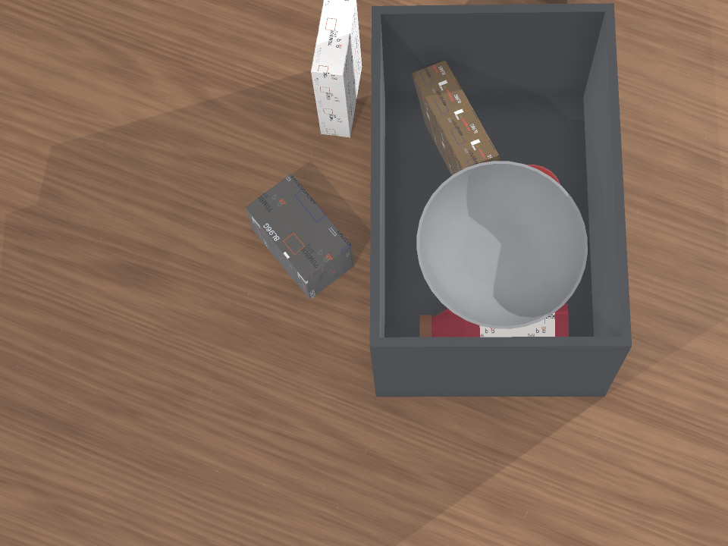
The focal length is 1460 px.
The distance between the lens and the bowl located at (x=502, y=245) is 1.55 meters.
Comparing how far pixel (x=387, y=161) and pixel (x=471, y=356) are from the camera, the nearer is pixel (x=471, y=356).
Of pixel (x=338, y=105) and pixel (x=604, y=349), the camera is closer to pixel (x=604, y=349).
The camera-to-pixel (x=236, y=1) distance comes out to 1.82 meters.
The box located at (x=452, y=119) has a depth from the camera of 1.59 meters.
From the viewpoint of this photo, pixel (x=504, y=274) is 1.55 meters away.
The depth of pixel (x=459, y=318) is 1.62 meters.
